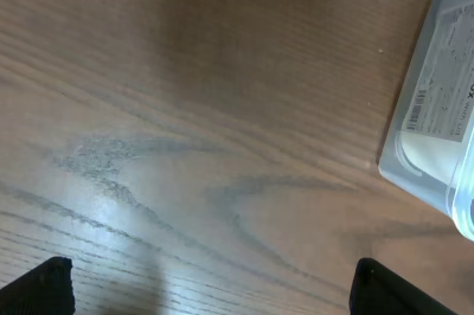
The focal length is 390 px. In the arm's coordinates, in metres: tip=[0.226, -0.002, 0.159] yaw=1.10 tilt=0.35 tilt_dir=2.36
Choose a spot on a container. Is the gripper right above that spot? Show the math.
Container: pixel (473, 70)
Where the gripper would land: (181, 162)
Error right in the picture ≈ 0.140 m
Error up in the picture ≈ 0.059 m
Picture right, in the arm's axes = (cos(yaw), sin(yaw)) = (cos(1.10), sin(1.10)) = (0.454, 0.891)
Picture up, in the arm's axes = (-sin(yaw), cos(yaw)) = (-0.891, 0.454)
Move = error right * picture right + error up * picture up = 0.140 * (0.454, 0.891) + 0.059 * (-0.891, 0.454) = (0.011, 0.152) m
Goal = tip + move = (0.226, -0.002) + (0.011, 0.152) = (0.237, 0.150) m
Distance to move = sqrt(0.011^2 + 0.152^2) = 0.152 m
Lined up (within 0.02 m)? 0.152 >= 0.02, so no
